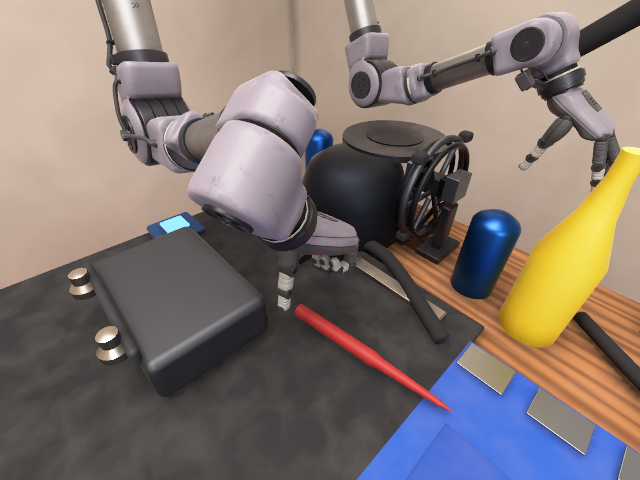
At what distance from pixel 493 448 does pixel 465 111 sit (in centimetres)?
114.2

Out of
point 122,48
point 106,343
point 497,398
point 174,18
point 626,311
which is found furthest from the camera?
point 174,18

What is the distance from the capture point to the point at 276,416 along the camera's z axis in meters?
0.372

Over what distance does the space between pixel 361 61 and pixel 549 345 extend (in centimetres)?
62.0

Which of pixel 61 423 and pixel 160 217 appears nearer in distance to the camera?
pixel 61 423

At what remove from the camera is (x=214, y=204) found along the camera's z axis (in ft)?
0.760

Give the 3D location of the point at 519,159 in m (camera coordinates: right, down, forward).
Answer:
(0.695, -0.281, 1.112)

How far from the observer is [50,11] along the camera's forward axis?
102.9 centimetres

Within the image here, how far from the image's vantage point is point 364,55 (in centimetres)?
66.4

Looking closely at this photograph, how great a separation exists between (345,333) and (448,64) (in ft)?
1.624

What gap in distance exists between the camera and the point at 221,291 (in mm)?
432

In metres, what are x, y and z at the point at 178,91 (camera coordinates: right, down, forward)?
(-0.212, -0.222, 0.478)

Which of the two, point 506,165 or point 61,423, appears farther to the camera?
point 506,165

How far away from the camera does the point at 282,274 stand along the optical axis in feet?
1.286

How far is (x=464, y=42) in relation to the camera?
42.88 inches

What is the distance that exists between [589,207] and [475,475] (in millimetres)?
316

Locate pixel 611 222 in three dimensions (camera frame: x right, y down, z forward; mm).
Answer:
(325, -20, 356)

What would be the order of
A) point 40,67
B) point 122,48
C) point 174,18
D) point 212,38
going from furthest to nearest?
point 212,38 > point 174,18 > point 40,67 > point 122,48

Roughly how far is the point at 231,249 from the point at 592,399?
587 millimetres

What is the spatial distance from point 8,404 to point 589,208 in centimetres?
71.4

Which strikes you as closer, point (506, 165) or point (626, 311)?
point (626, 311)

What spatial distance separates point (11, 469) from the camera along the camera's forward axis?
0.327m

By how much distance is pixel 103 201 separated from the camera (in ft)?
4.553
